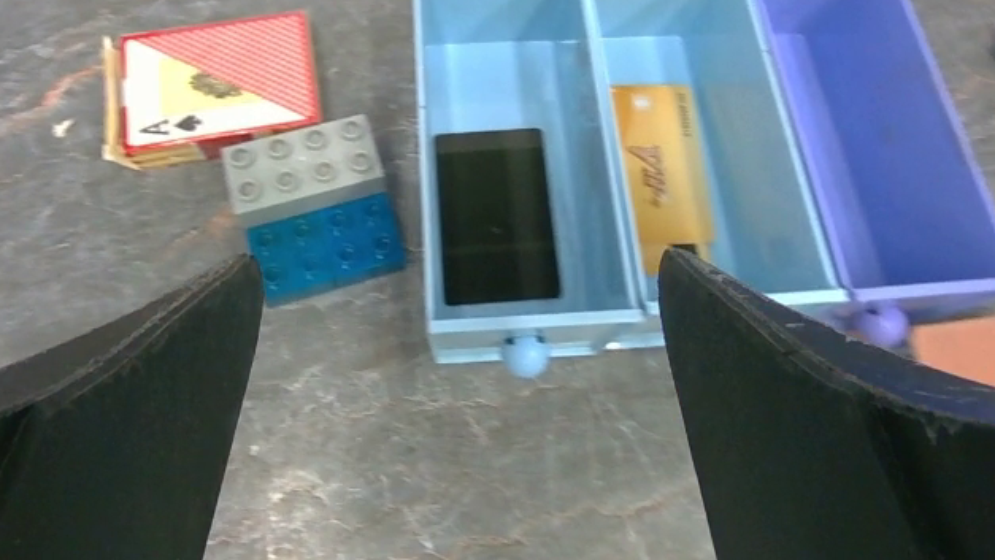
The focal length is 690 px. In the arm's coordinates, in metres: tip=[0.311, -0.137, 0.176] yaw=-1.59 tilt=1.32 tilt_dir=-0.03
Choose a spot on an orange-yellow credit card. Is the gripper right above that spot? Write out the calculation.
Orange-yellow credit card: pixel (656, 107)
Where the gripper would land: (438, 387)
Gap right in the picture ≈ 0.108 m
Gap up in the picture ≈ 0.137 m
Picture right, in the arm's axes = (cos(yaw), sin(yaw)) = (cos(-1.59), sin(-1.59)) = (-0.019, -1.000)
Picture up, in the arm's axes = (-sin(yaw), cos(yaw)) = (1.000, -0.019)
Move = gap right * picture right + gap up * picture up = 0.108 * (-0.019, -1.000) + 0.137 * (1.000, -0.019) = (0.135, -0.111) m
Goal = tip + move = (0.311, -0.137) + (0.135, -0.111) = (0.446, -0.248) m
Length of the move = sqrt(0.135^2 + (-0.111)^2) = 0.175 m
Lined up (within 0.02 m)? 0.175 >= 0.02, so no
